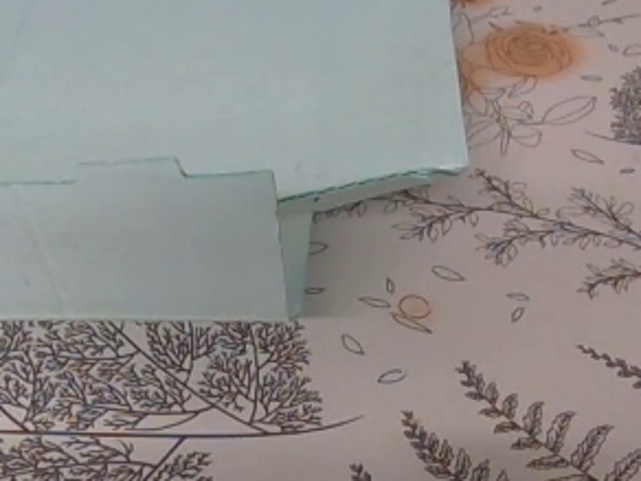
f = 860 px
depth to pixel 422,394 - 7.8in
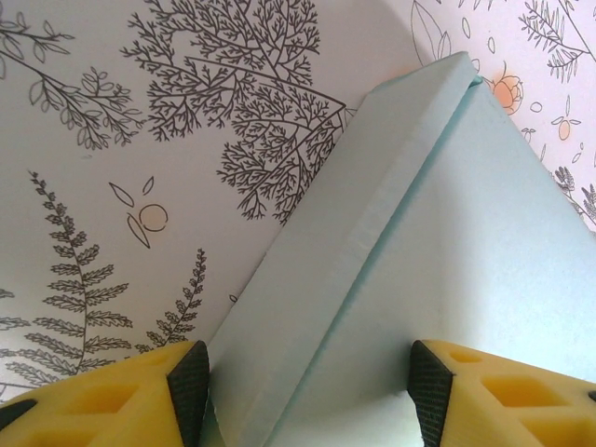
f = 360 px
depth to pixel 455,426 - 2.6in
